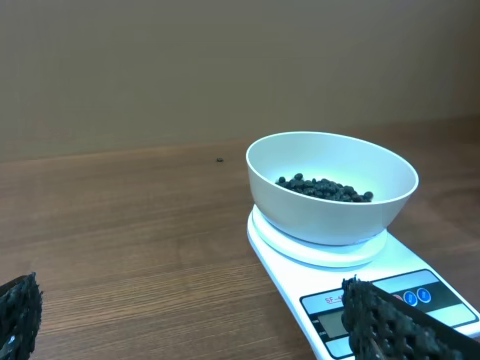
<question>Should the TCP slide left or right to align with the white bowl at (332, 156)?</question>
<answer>right</answer>
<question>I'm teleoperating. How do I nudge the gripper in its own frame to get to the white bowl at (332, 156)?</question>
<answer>Right: 16.5 cm, down: 7.7 cm, forward: 30.1 cm.</answer>
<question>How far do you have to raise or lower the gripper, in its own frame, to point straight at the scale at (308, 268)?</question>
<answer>Down: 13.7 cm.</answer>
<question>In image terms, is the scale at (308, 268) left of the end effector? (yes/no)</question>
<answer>No.</answer>
